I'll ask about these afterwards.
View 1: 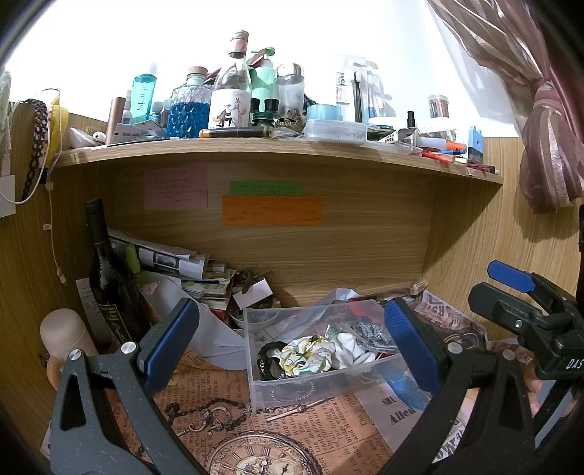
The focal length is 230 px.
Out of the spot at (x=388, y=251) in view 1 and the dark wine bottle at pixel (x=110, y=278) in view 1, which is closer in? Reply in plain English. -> The dark wine bottle at pixel (x=110, y=278) in view 1 is closer.
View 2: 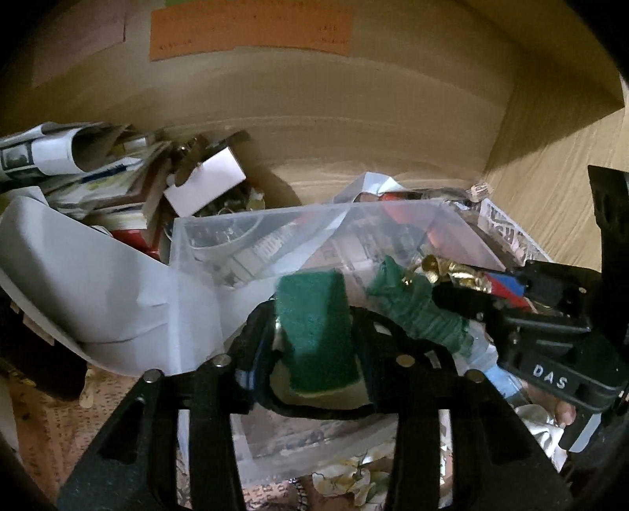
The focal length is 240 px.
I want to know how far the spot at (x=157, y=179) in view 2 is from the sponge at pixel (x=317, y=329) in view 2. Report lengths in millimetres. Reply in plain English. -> 186 mm
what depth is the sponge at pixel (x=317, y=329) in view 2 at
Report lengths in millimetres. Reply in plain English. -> 105 mm from the camera.
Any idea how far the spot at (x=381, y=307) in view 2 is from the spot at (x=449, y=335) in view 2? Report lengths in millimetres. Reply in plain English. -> Estimated: 66 mm.
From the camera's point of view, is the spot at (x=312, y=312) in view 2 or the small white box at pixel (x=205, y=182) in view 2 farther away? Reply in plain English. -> the small white box at pixel (x=205, y=182) in view 2
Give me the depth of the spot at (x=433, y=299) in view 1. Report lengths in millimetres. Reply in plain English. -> The depth is 505 mm.
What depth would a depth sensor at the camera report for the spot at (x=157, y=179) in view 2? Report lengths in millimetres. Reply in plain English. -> The spot at (x=157, y=179) in view 2 sits about 174 mm away.
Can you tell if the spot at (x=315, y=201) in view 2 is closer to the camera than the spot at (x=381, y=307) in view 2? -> no
